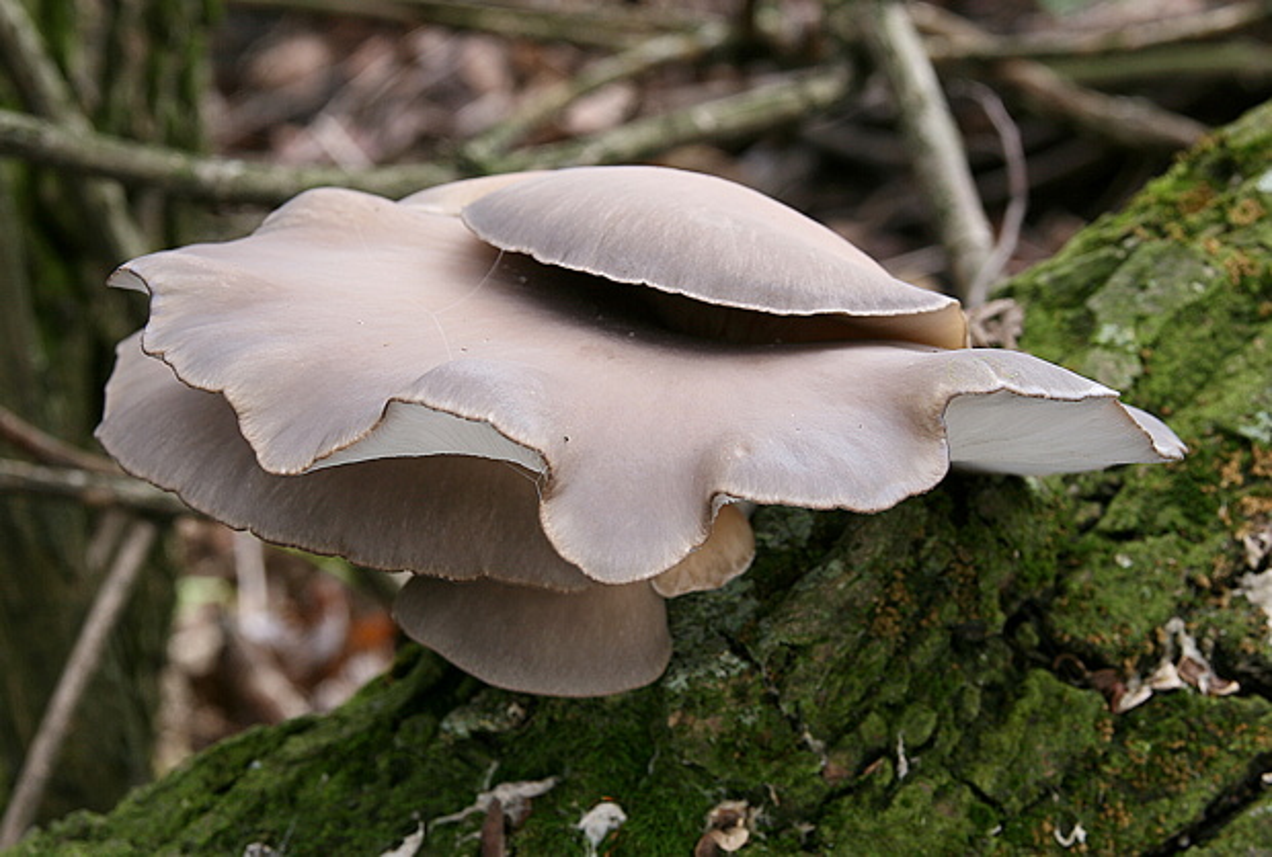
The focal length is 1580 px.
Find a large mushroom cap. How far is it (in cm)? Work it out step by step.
Position in the image: (567, 398)
Edge pixels: (107, 390), (1182, 447)
Apparent size = sqrt((1182 - 107)^2 + (447 - 390)^2) = 1077 px
Physical size: about 17.8 cm
Distance from the camera = focal length * physical size / apparent size = 1580 * 17.8 / 1077 = 26.1 cm
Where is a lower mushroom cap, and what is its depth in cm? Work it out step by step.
Position in the image: (331, 497)
Edge pixels: (105, 419), (589, 583)
Apparent size = sqrt((589 - 105)^2 + (583 - 419)^2) = 511 px
Physical size: about 8.6 cm
Distance from the camera = focal length * physical size / apparent size = 1580 * 8.6 / 511 = 26.6 cm
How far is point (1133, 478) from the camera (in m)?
0.315
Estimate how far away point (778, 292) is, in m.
0.255
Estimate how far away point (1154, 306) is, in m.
0.339
